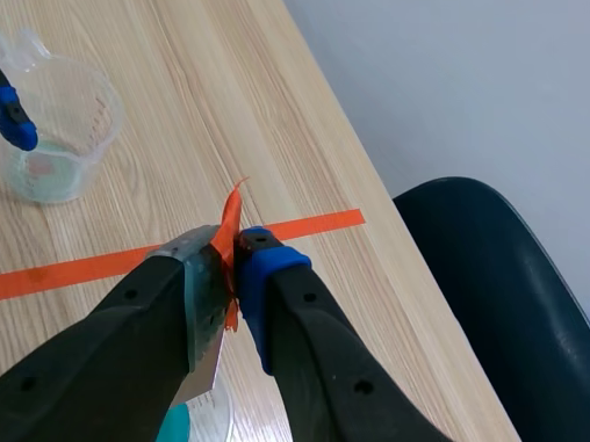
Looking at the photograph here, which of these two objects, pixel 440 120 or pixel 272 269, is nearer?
pixel 272 269

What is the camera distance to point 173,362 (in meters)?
0.10

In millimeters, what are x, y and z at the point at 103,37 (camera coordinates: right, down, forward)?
(-206, -197, 484)

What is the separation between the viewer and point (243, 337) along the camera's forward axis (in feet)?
1.29

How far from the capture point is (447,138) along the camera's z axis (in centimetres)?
111.8

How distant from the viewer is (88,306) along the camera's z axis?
1.122ft

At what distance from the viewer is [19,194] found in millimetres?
350

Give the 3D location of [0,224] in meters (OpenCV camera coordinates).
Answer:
(-0.227, 0.003, 0.339)

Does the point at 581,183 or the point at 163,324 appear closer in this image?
the point at 163,324

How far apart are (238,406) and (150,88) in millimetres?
333

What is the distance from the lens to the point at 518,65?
945 mm

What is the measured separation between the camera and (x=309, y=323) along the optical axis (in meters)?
0.08

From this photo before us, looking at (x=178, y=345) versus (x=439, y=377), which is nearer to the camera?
(x=178, y=345)

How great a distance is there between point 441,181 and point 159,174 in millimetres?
358

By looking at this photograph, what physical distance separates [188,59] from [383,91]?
61.8 cm

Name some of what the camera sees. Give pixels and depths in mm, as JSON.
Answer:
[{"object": "orange tag", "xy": [229, 254], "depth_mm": 120}]

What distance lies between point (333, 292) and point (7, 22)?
41.8 cm

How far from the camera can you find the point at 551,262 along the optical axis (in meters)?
0.57
